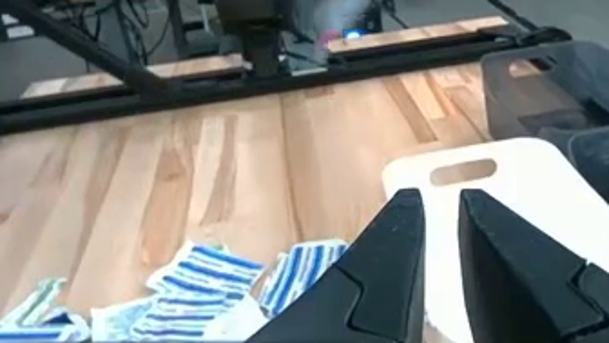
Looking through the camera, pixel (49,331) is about 19 inches away.
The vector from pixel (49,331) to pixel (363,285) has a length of 18 inches.
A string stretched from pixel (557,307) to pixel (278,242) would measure 18 inches.
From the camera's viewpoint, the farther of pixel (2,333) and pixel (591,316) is pixel (2,333).
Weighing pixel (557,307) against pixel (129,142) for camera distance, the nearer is pixel (557,307).
